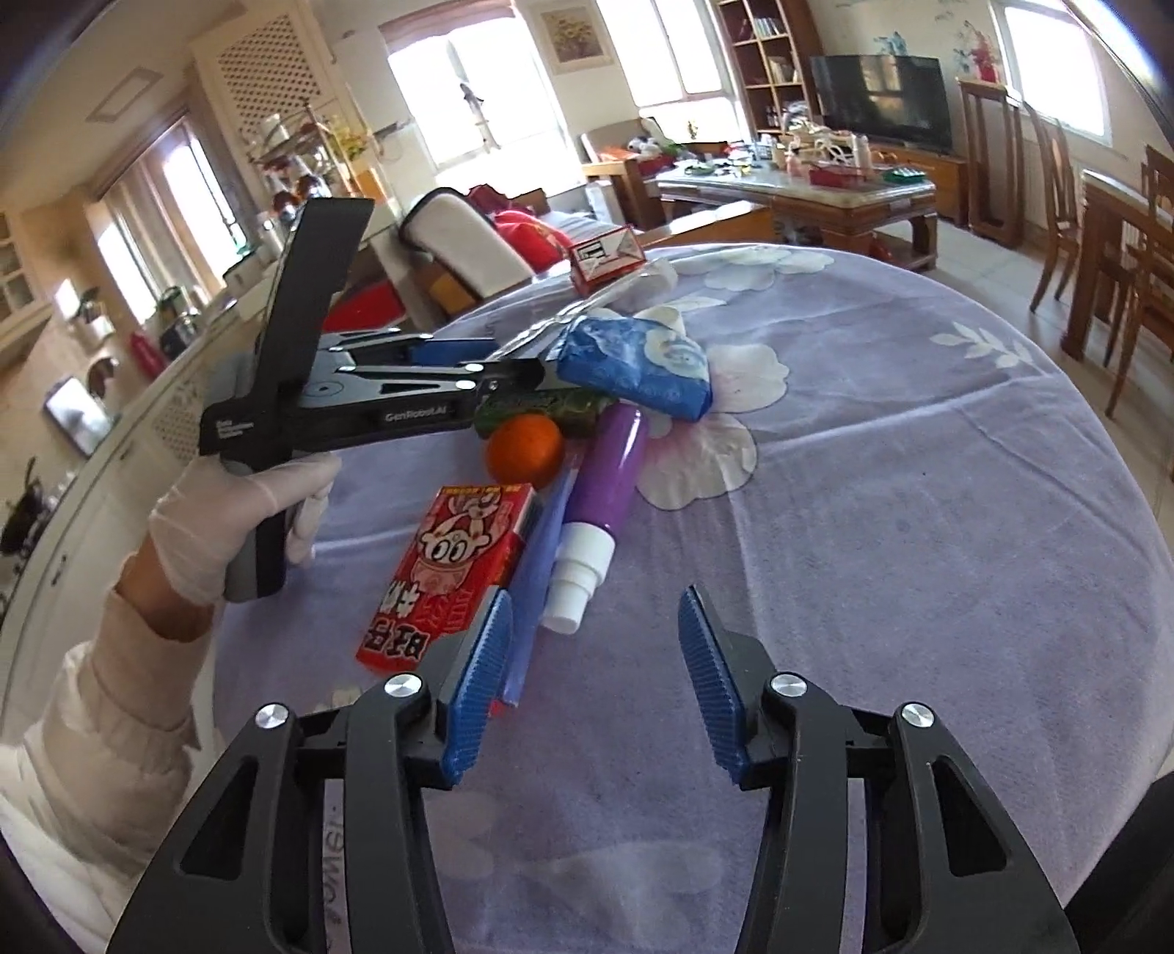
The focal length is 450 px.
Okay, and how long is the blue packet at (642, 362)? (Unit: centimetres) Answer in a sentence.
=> The true length of the blue packet at (642, 362), not its pixel size, is 7.0 cm.
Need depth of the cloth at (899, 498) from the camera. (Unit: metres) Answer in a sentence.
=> The cloth at (899, 498) is at a depth of 0.147 m.
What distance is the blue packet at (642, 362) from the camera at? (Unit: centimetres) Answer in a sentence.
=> Measured from the camera, the blue packet at (642, 362) is 19.3 cm away.
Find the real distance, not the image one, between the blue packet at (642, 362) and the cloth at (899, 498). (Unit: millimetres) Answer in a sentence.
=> The 3D distance between the blue packet at (642, 362) and the cloth at (899, 498) comes to 123 mm.
